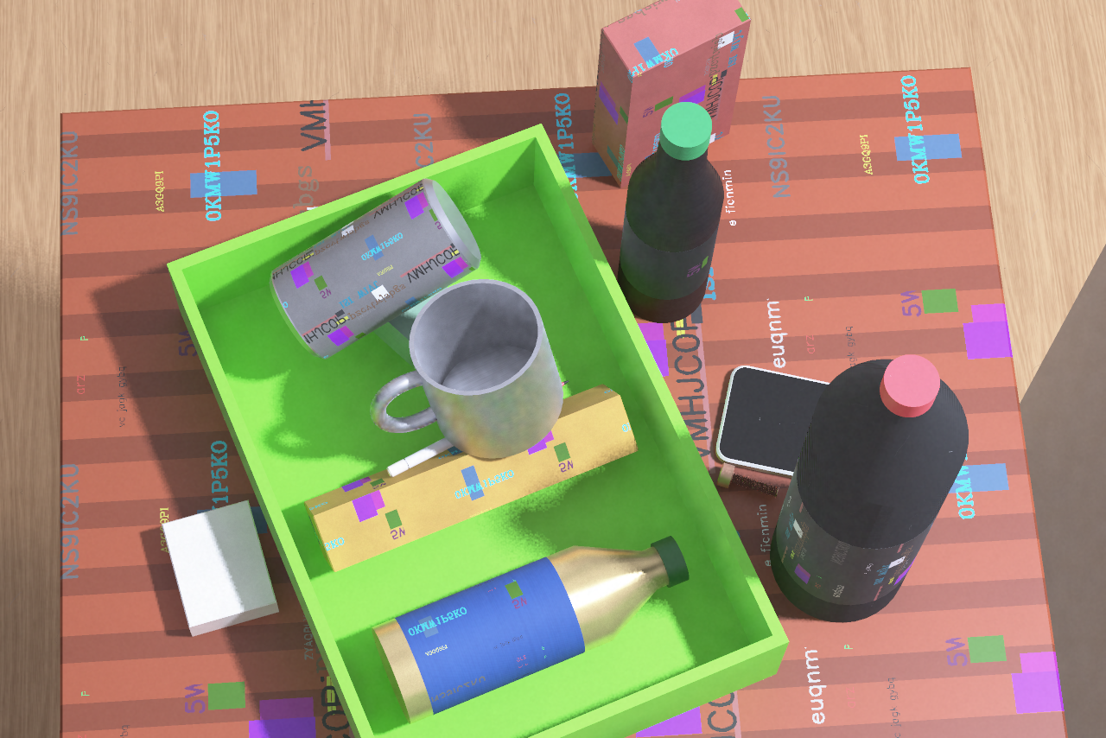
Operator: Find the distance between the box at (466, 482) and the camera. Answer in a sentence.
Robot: Looking through the camera, the box at (466, 482) is about 1.62 m away.
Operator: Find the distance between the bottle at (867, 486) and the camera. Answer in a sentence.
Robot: Looking through the camera, the bottle at (867, 486) is about 1.43 m away.
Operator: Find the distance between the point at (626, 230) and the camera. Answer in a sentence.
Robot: Looking through the camera, the point at (626, 230) is about 1.64 m away.
